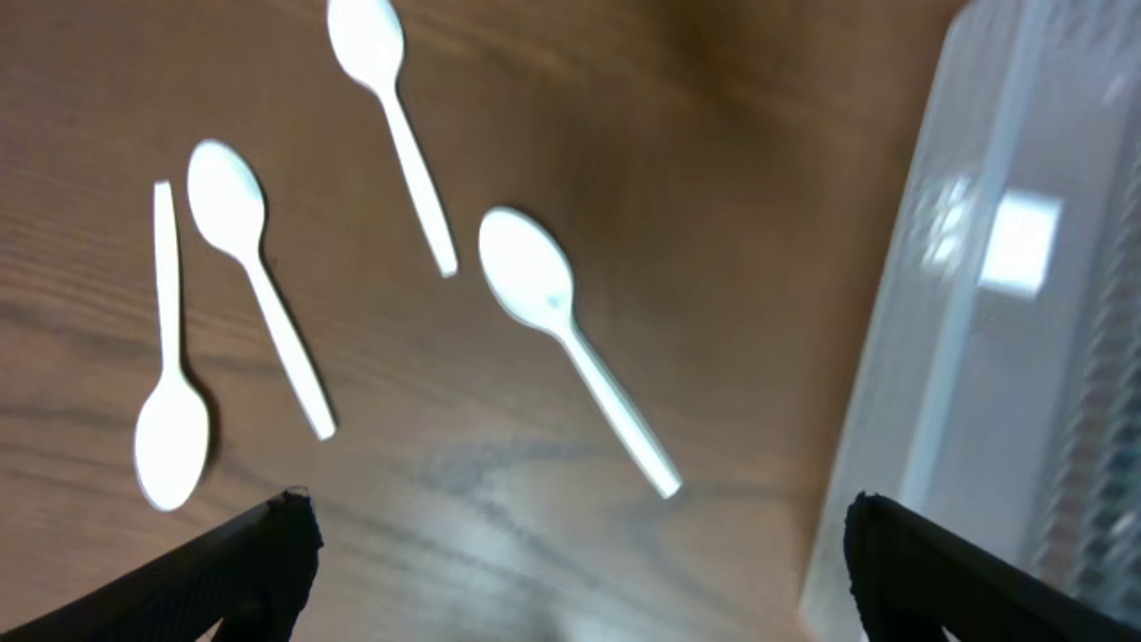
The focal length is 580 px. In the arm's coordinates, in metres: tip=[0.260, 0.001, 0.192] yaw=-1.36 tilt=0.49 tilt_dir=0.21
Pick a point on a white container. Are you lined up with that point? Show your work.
White container: pixel (968, 389)
Spot straight below the gripper: (574, 400)
Gap right in the picture ≈ 0.201 m
Gap up in the picture ≈ 0.007 m
Picture right, in the arm's axes = (cos(yaw), sin(yaw)) = (cos(-1.36), sin(-1.36)) = (0.209, -0.978)
Picture up, in the arm's axes = (-sin(yaw), cos(yaw)) = (0.978, 0.209)
Move = gap right · picture right + gap up · picture up = 0.201 · (0.209, -0.978) + 0.007 · (0.978, 0.209) = (0.049, -0.195) m
New position = tip + move = (0.260, 0.001) + (0.049, -0.195) = (0.309, -0.194) m
Distance to move = √(0.049² + (-0.195)²) = 0.201 m
Lined up (within 0.02 m)? 0.201 ≥ 0.02, so no
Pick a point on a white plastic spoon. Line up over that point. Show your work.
White plastic spoon: pixel (172, 428)
Spot straight below the gripper: (574, 400)
Gap right in the picture ≈ -0.206 m
Gap up in the picture ≈ -0.016 m
Picture right, in the arm's axes = (cos(yaw), sin(yaw)) = (cos(-1.36), sin(-1.36)) = (0.209, -0.978)
Picture up, in the arm's axes = (-sin(yaw), cos(yaw)) = (0.978, 0.209)
Move = gap right · picture right + gap up · picture up = -0.206 · (0.209, -0.978) + (-0.016) · (0.978, 0.209) = (-0.059, 0.198) m
New position = tip + move = (0.260, 0.001) + (-0.059, 0.198) = (0.201, 0.199) m
Distance to move = √((-0.059)² + 0.198²) = 0.207 m
Lined up to begin with (within 0.02 m)? 0.207 ≥ 0.02, so no
